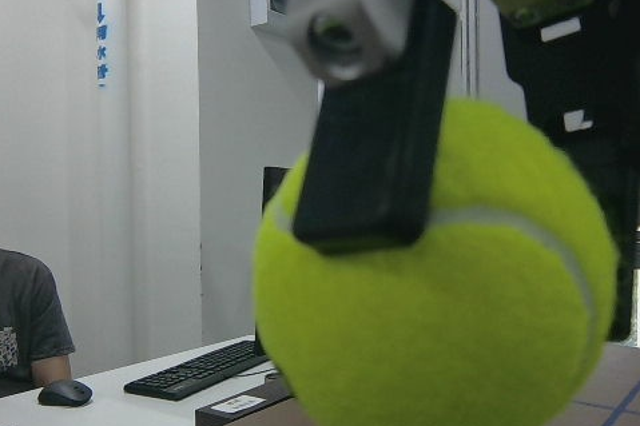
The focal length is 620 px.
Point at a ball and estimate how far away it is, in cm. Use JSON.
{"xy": [432, 351], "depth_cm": 11.9}
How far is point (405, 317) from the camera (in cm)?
11.7
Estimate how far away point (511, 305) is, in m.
0.117
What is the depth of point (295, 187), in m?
0.127
